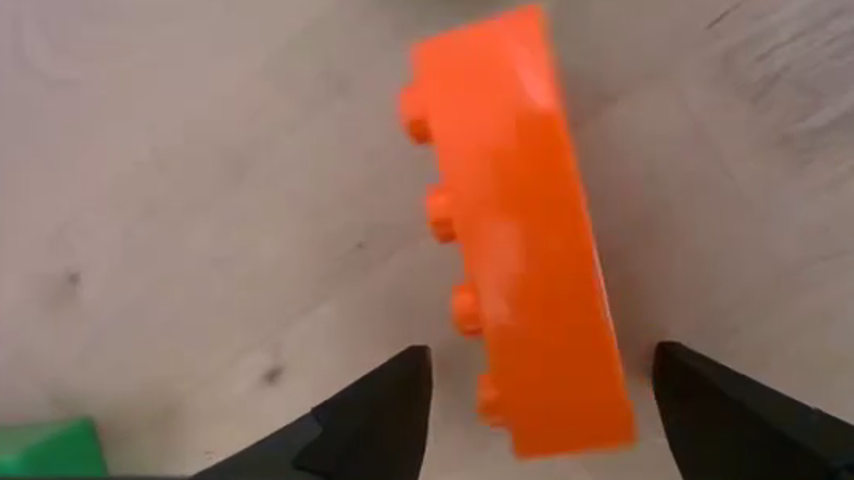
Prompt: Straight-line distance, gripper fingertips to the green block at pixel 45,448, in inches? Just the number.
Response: 4

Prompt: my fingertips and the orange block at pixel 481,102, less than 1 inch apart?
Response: No

